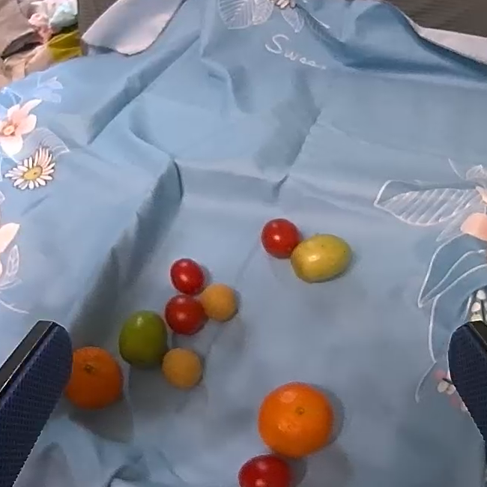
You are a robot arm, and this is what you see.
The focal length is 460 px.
After rotating the image a quarter turn to the left, would the orange @ (93, 377) sit below or above the yellow-green fruit @ (321, 257)?
Answer:
below
Is it correct to say that the yellow-green fruit @ (321, 257) sits nearer to the camera than the red tomato @ (263, 476)?
Answer:
no
In a right-to-left scan of the image, is the green fruit @ (143, 338) met after or before the midpoint?
Answer:
after
Was the camera aimed too far left to have the yellow-green fruit @ (321, 257) centred?
Answer:
yes
From the camera's viewpoint, would 'go right of the small yellow-orange fruit @ (218, 300)' be a good hint for finding the orange @ (93, 377)?
Answer:
no
With a depth crop keeping only points closer than some threshold, which of the red tomato @ (263, 476) or the yellow-green fruit @ (321, 257) could be kept while the other is removed?
Answer:
the red tomato
